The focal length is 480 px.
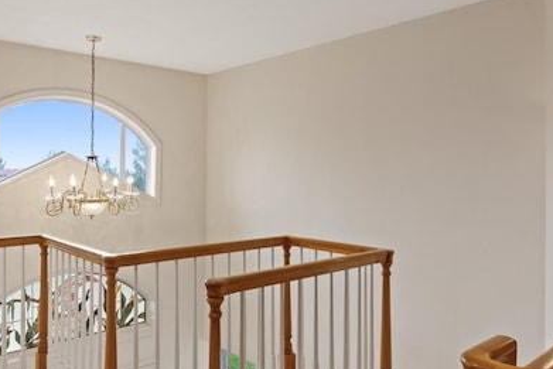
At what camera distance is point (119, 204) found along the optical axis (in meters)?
4.67

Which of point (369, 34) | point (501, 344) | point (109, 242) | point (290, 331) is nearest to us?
point (501, 344)

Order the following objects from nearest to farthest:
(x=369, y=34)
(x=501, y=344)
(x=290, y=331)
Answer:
(x=501, y=344), (x=290, y=331), (x=369, y=34)

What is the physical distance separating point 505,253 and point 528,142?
2.58 ft

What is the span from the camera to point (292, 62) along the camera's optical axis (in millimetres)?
5073

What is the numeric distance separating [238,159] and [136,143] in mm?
1238

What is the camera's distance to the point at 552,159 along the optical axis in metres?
3.16

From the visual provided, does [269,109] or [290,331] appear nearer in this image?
[290,331]

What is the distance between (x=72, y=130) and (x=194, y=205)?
175cm

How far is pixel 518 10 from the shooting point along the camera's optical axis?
338 cm

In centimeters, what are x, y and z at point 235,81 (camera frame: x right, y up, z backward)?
(-50, 125, -578)

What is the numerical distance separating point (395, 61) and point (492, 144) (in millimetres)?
1123

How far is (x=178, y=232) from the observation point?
592 cm

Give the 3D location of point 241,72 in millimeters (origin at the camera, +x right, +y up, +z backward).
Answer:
(-429, 1334, -5704)

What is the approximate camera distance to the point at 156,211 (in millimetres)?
5710

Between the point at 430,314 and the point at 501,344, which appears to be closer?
the point at 501,344

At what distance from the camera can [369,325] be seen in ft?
8.79

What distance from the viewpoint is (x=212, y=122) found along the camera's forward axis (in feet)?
20.1

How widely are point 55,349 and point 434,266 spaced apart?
285 centimetres

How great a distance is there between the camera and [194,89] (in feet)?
20.0

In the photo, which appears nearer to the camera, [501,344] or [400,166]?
[501,344]

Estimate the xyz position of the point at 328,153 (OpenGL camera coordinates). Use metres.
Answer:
(0.50, 0.30, -4.70)

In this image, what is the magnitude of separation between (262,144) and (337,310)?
78.9 inches
